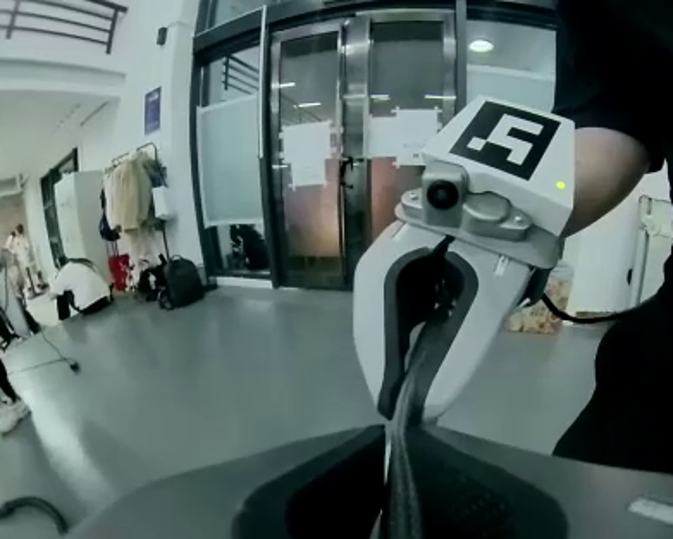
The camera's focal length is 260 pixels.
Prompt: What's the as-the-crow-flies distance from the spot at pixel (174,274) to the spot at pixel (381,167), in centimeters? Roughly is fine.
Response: 189 cm

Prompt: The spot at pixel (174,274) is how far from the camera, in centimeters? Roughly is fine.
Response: 215 cm

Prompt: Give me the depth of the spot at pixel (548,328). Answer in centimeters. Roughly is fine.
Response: 131 cm

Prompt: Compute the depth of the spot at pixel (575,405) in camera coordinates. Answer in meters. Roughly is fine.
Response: 0.76 m

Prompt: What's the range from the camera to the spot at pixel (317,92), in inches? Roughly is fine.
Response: 75 in

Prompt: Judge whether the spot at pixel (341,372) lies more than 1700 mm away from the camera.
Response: no

